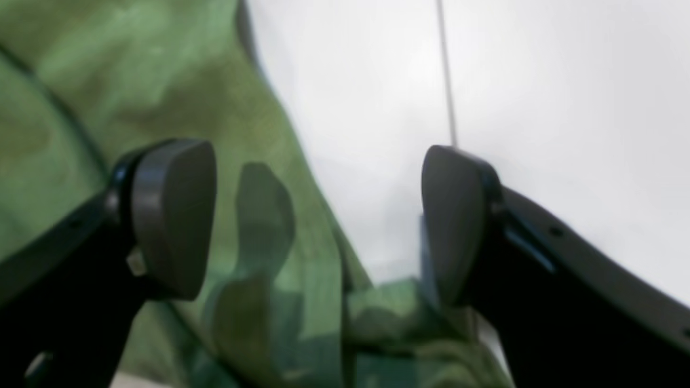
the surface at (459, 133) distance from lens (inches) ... 5
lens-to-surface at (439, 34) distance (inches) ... 5
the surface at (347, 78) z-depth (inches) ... 5
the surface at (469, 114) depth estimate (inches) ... 5
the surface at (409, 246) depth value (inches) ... 5
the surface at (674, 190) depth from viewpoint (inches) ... 4
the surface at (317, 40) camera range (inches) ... 5
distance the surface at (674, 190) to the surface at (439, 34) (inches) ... 3
